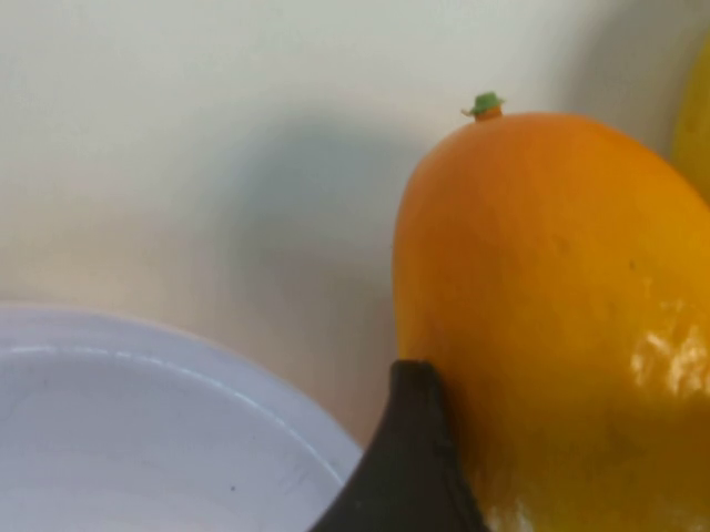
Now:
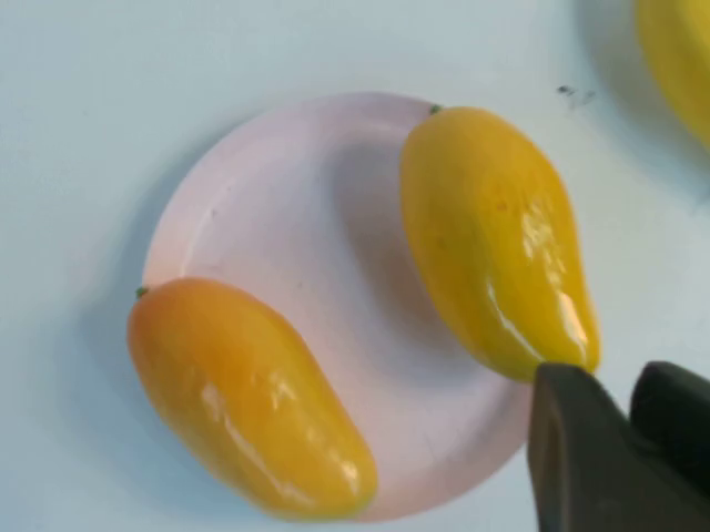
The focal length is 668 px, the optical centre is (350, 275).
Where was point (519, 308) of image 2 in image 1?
out of view
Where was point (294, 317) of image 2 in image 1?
out of view
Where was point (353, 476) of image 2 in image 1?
out of view
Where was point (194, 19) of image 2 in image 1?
out of view
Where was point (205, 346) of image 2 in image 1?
out of view
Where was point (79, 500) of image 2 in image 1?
out of view
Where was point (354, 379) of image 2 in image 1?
out of view
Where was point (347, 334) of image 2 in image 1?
out of view
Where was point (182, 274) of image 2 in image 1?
out of view
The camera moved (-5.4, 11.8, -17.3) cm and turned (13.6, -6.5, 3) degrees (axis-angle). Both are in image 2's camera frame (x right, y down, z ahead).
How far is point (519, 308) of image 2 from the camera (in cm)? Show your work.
Same point in image 1: out of view, so can't triangulate
Depth by eye ≈ 24.2 cm
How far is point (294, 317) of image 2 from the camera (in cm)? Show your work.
Same point in image 1: out of view, so can't triangulate
Depth by eye ≈ 31.6 cm
